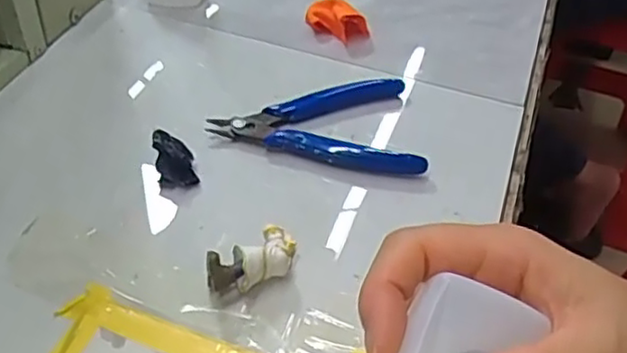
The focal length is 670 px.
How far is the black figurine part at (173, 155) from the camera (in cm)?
35.9
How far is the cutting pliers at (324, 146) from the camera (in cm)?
40.0
